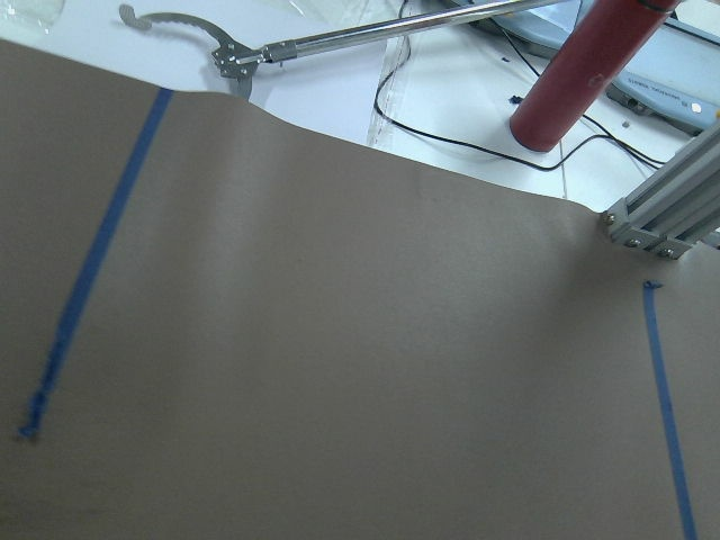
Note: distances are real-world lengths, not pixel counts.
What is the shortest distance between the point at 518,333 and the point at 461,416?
0.080 meters

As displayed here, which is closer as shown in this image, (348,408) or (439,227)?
(348,408)

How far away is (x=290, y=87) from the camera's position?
0.562m

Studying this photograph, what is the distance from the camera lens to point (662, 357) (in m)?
0.397

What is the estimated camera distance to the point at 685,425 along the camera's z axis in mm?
374

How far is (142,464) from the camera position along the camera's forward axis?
0.898ft

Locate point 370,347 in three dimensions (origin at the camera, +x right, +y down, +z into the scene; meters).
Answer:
(0.007, 0.048, 0.339)

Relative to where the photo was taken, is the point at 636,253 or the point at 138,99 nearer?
the point at 138,99

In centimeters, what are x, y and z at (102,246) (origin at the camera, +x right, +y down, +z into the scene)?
(-15.9, -1.6, 32.3)

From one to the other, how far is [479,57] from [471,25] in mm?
62

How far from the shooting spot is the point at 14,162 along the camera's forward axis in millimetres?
333

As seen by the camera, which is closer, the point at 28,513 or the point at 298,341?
the point at 28,513

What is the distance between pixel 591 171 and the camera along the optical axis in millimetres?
637

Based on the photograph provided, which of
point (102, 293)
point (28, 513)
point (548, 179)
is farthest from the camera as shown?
point (548, 179)

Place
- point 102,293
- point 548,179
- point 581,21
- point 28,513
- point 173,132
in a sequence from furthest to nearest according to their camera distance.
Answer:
point 548,179
point 581,21
point 173,132
point 102,293
point 28,513

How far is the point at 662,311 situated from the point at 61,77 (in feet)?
1.603

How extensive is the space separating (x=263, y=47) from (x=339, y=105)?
3.80 inches

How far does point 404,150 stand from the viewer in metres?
0.571

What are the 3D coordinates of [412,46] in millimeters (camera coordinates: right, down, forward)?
(65, -285, 658)

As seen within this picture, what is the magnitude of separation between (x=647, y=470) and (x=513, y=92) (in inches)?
19.04

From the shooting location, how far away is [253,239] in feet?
1.159

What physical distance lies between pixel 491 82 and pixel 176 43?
379mm

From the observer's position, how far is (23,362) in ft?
0.923
